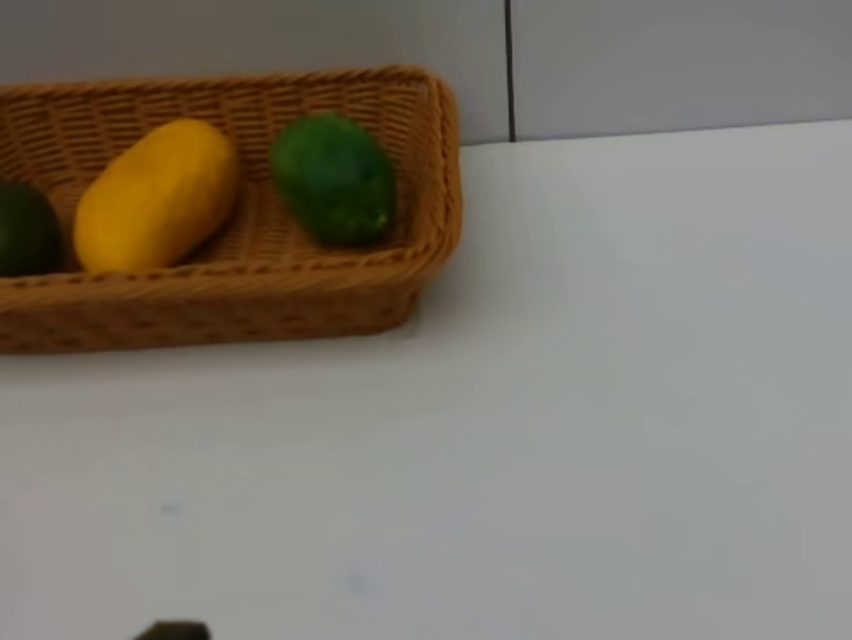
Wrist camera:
Teleop here, how wide is the green fruit so I can set the jaws? No need to be exact. Tell me briefly.
In reality, the green fruit is 7 cm wide.
Find the distance between the orange basket and the camera. No need to be exact. Tell me briefly.
In this image, the depth of the orange basket is roughly 51 cm.
Depth reading at the mango? No need to be exact. Tell me briefly.
In this image, the depth of the mango is roughly 55 cm.
